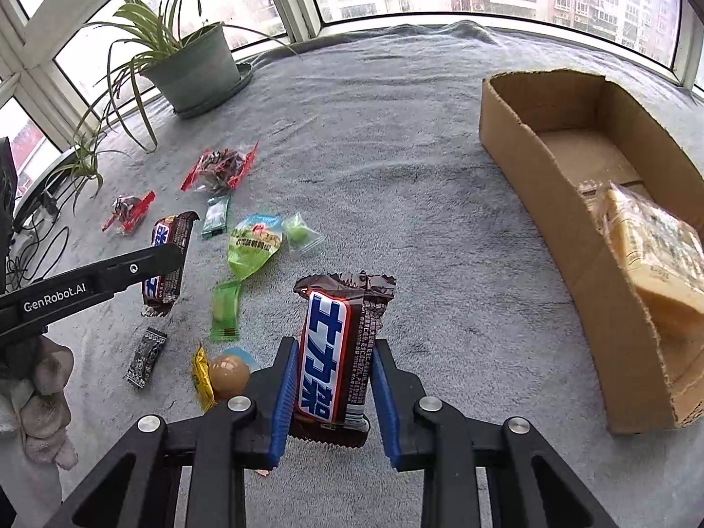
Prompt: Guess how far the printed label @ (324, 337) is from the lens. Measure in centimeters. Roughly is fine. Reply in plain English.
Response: The camera sees the printed label @ (324, 337) at a depth of 11 centimeters.

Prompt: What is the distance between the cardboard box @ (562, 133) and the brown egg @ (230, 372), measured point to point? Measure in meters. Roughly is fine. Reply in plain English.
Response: Taking depth into account, the cardboard box @ (562, 133) and the brown egg @ (230, 372) are 0.34 meters apart.

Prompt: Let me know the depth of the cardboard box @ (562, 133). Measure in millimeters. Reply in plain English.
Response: The cardboard box @ (562, 133) lies at roughly 198 millimeters from the camera.

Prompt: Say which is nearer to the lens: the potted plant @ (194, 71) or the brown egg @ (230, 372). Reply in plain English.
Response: In the comparison between the potted plant @ (194, 71) and the brown egg @ (230, 372), the closer to the camera is the brown egg.

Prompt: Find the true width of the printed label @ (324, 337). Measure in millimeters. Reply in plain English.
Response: Edge to edge, the printed label @ (324, 337) spans 16 millimeters.

